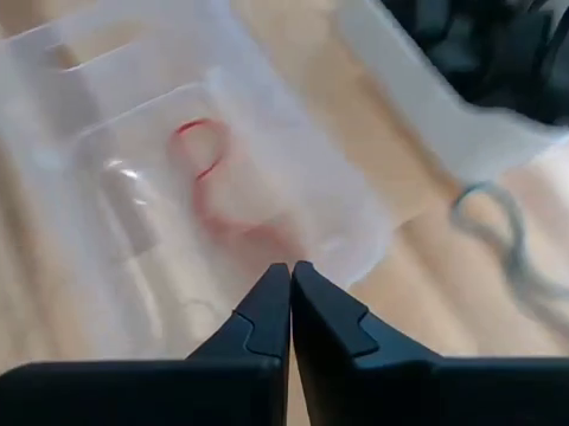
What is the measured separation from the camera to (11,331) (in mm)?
213

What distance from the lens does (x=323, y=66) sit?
0.297 metres

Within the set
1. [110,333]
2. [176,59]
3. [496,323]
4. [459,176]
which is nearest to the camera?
[110,333]

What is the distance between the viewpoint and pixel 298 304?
8.4 centimetres

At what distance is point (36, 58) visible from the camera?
10.96 inches

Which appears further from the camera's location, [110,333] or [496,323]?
[496,323]

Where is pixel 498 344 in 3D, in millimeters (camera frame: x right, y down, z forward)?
(127, 79, 238)

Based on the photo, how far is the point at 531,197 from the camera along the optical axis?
27.3 centimetres

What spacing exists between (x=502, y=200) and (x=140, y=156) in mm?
248

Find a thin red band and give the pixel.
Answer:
(205, 142)

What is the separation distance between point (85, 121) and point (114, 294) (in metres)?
0.127

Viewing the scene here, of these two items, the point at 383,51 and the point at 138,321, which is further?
the point at 383,51

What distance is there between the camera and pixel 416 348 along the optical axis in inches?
2.48

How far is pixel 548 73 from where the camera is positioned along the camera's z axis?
0.233m

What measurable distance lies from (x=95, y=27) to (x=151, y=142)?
116mm

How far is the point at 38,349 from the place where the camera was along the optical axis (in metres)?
0.212

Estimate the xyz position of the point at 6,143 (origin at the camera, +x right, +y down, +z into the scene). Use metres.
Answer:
(-0.193, -0.048, 0.253)

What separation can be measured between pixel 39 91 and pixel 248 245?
0.193m
